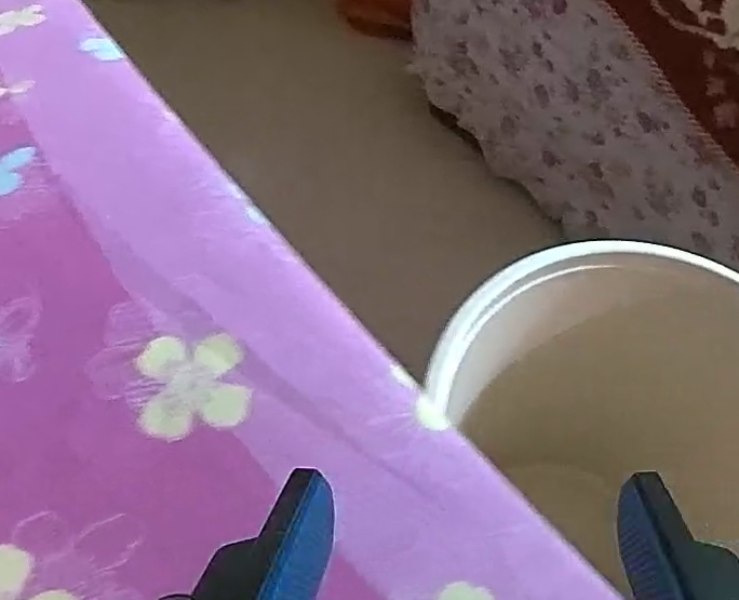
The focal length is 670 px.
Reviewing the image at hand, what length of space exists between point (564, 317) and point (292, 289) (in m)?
0.22

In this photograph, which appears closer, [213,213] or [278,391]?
[278,391]

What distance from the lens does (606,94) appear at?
2.219ft

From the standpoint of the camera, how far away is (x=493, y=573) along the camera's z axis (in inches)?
6.70

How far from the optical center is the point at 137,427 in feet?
0.63

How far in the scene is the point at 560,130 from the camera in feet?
2.55

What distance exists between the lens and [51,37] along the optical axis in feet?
1.11

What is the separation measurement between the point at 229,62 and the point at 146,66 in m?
0.16

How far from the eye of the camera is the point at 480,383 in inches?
15.60

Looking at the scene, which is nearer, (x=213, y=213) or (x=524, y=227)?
(x=213, y=213)

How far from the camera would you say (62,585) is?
0.16 metres

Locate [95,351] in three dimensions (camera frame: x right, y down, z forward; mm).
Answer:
(-92, 16, 208)

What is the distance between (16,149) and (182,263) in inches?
4.66

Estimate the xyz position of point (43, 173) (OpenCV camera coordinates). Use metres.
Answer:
(-0.143, -0.055, 0.263)

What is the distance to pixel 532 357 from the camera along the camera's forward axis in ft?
1.38

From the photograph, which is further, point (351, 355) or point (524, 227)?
point (524, 227)

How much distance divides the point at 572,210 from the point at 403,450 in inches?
28.15

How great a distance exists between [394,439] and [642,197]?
1.993 feet

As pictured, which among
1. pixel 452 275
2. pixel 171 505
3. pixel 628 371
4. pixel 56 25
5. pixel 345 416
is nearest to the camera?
pixel 171 505

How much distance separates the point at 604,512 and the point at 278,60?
3.119 feet

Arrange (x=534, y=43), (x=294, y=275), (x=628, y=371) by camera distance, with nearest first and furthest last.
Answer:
(x=294, y=275) → (x=628, y=371) → (x=534, y=43)

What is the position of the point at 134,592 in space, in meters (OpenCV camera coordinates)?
(-0.066, 0.077, 0.160)

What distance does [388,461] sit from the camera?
191mm
